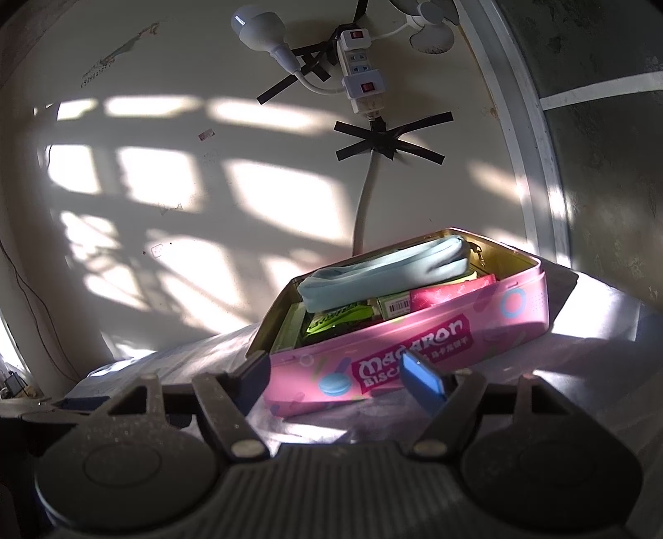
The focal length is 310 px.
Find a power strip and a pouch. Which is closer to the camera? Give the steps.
Power strip: at (360, 78), depth: about 42.2 cm
Pouch: at (385, 270), depth: about 35.4 cm
Depths: 35.4 < 42.2
Closer: pouch
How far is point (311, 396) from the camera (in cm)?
27.7
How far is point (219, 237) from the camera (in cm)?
57.4
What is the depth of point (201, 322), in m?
0.634
